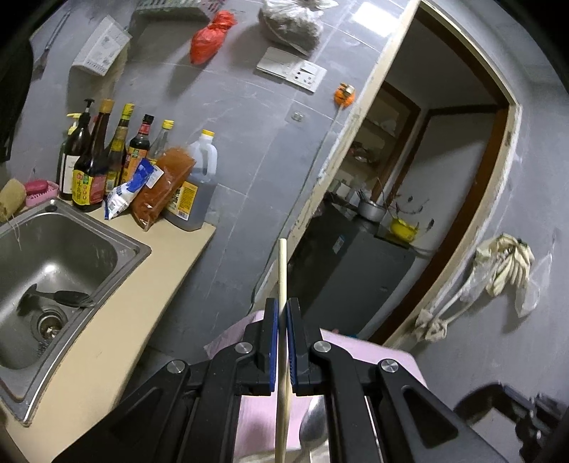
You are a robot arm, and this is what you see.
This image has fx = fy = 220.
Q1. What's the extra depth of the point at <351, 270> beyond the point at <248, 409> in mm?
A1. The point at <351, 270> is farther by 907 mm.

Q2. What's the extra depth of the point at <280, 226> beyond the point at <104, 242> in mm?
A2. The point at <280, 226> is farther by 302 mm.

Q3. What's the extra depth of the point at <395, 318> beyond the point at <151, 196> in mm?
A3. The point at <395, 318> is farther by 528 mm.

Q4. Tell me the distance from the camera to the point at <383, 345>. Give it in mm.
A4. 969 mm from the camera.

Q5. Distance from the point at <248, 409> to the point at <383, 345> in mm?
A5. I'd say 982 mm.

